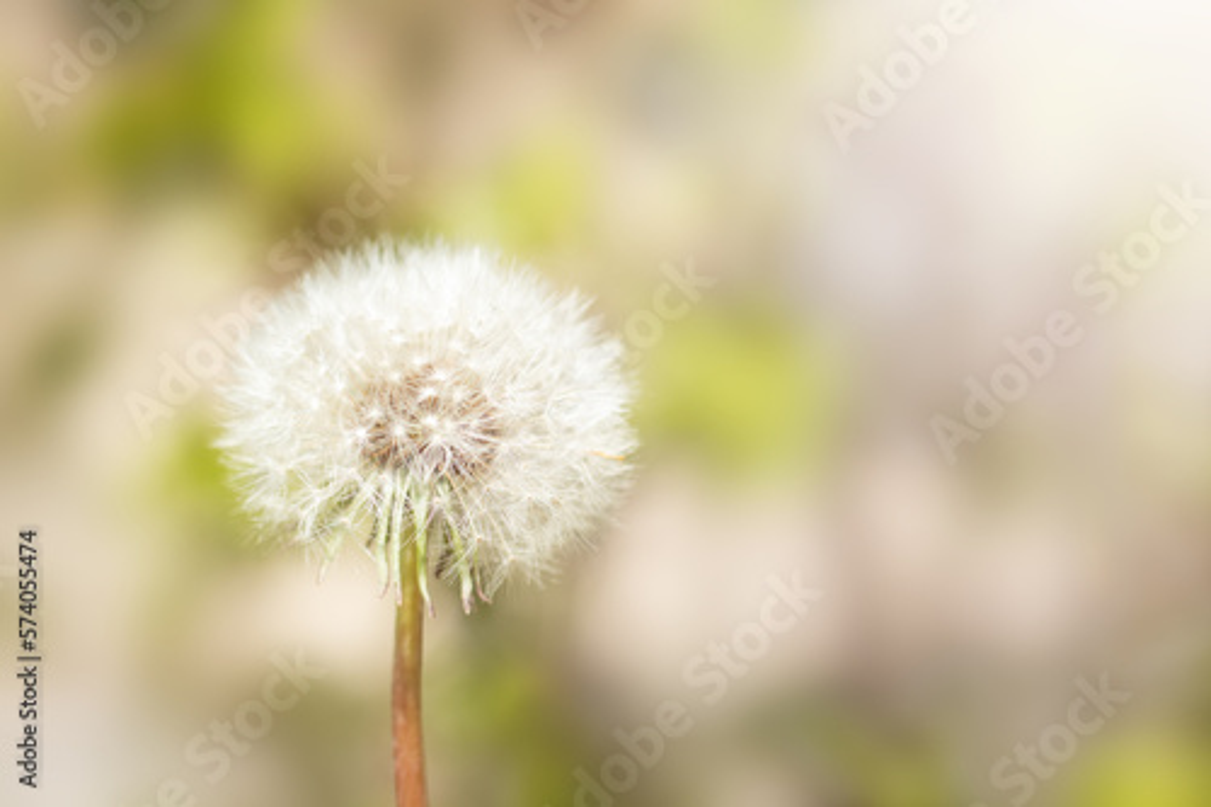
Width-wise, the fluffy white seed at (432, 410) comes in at 1.7 inches.
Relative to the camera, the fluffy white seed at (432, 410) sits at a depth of 7.4 inches.
